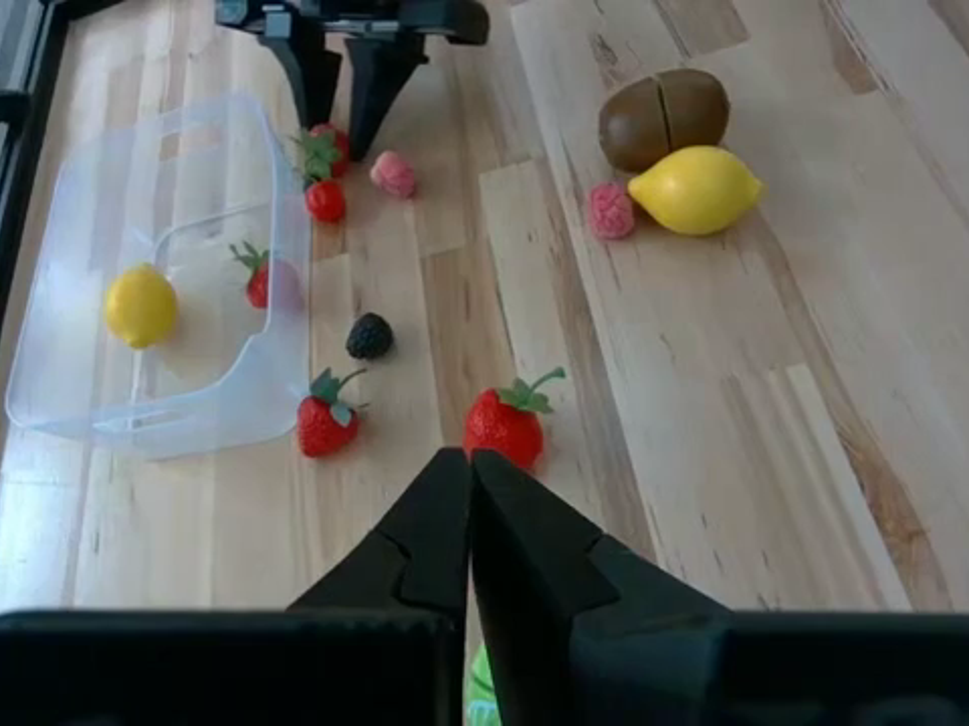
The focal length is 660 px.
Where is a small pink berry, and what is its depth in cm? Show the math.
Position in the image: (608, 200)
Edge pixels: (610, 182), (610, 238)
Apparent size = 238 − 182 = 56 px
Actual size ≈ 3.0 cm
Depth = focal length × actual size ÷ apparent size = 660 × 3.0 ÷ 56 = 35.4 cm
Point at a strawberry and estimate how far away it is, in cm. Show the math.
Position in the image: (326, 416)
Edge pixels: (325, 454), (331, 375)
Apparent size = √((331 − 325)² + (454 − 375)²) = 79 px
Actual size ≈ 4.2 cm
Depth = focal length × actual size ÷ apparent size = 660 × 4.2 ÷ 79 = 35.1 cm
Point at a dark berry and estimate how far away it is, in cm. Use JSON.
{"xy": [370, 339], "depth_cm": 35.0}
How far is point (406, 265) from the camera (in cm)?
38.1
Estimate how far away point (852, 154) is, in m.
0.327
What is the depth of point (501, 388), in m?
0.330
